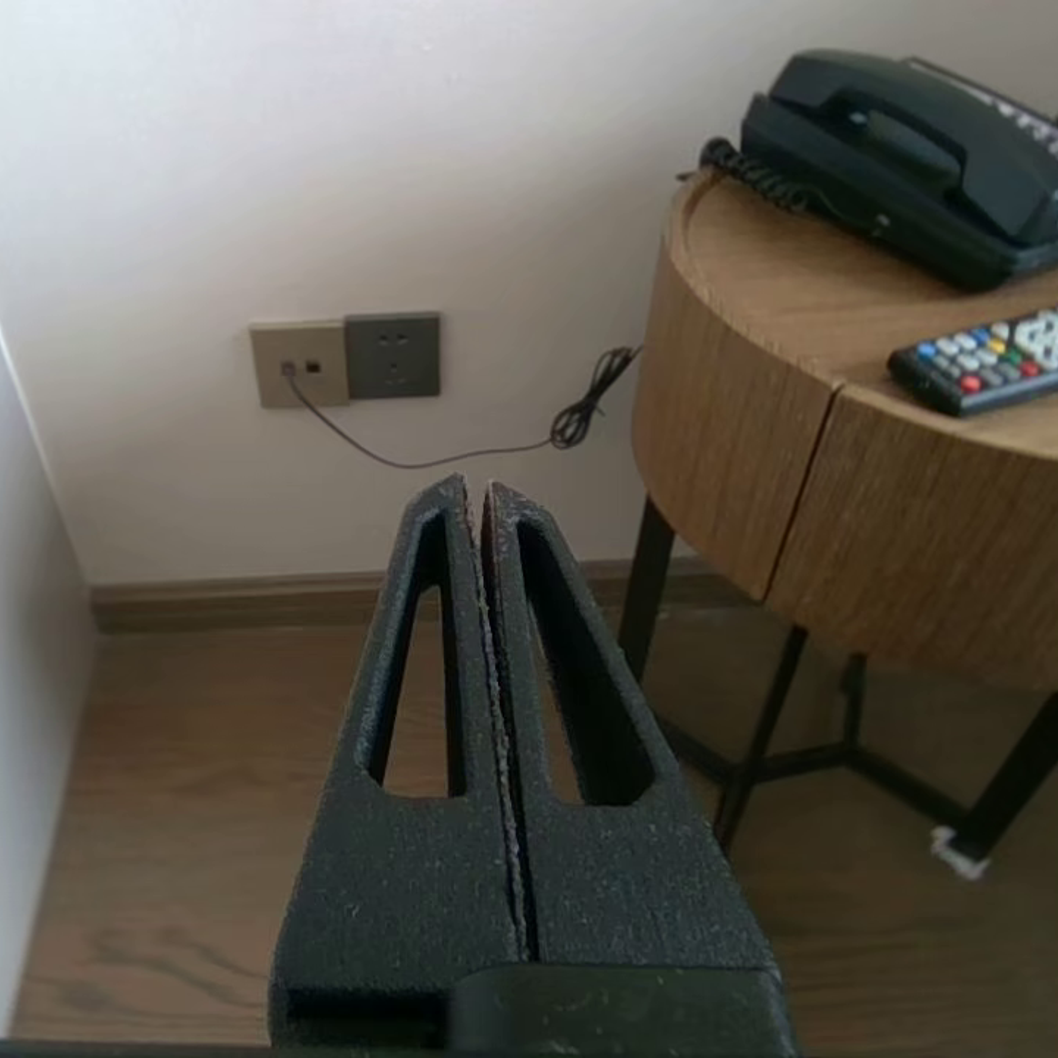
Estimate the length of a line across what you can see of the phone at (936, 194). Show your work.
Physical size ≈ 9.8 cm
Edges: (916, 261), (971, 82)
Apparent size = sqrt((971 - 916)^2 + (261 - 82)^2) = 187 px
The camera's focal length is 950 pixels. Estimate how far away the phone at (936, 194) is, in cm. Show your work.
Distance from the camera = focal length * physical size / apparent size = 950 * 9.8 / 187 = 49.8 cm
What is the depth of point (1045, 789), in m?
1.032
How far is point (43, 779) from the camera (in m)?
1.004
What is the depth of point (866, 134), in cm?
54.3
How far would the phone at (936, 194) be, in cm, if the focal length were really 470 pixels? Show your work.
Distance from the camera = focal length * physical size / apparent size = 470 * 9.8 / 187 = 24.6 cm
